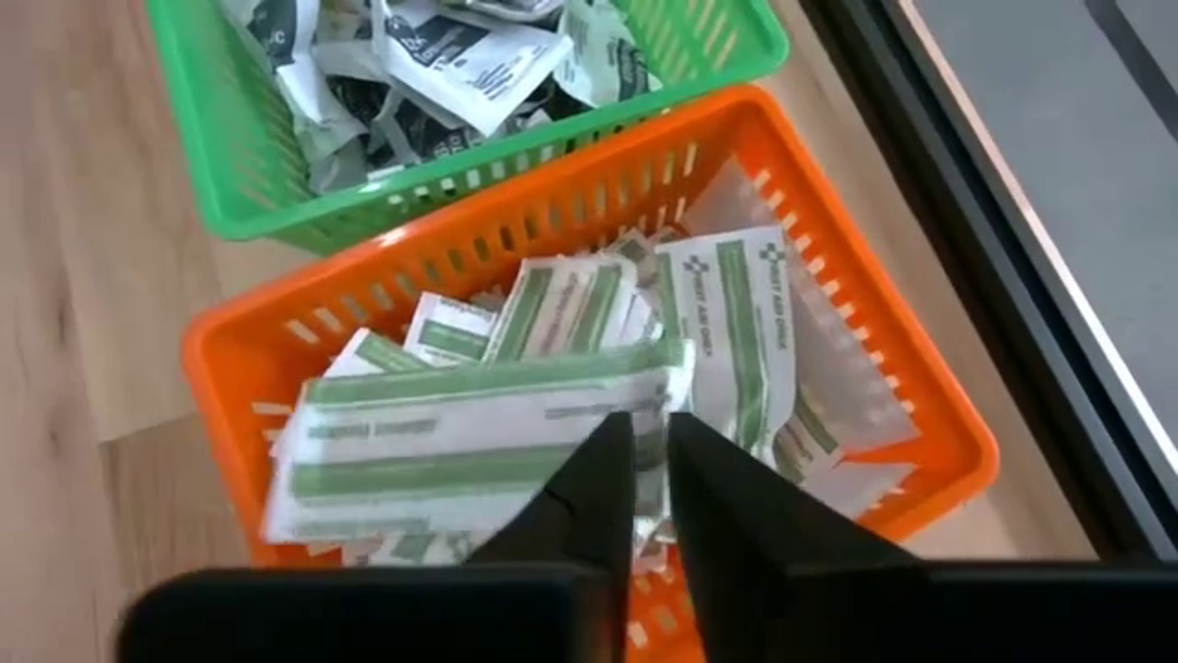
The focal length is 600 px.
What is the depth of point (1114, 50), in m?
1.14
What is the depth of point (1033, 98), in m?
1.06
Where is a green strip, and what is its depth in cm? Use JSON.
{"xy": [729, 249], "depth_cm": 16.3}
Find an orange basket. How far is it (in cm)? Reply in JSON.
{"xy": [264, 341], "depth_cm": 13.9}
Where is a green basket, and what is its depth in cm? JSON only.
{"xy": [713, 43], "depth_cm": 17.9}
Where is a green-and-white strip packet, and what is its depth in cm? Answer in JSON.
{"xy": [398, 461], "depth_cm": 12.4}
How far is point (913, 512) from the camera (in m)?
0.13
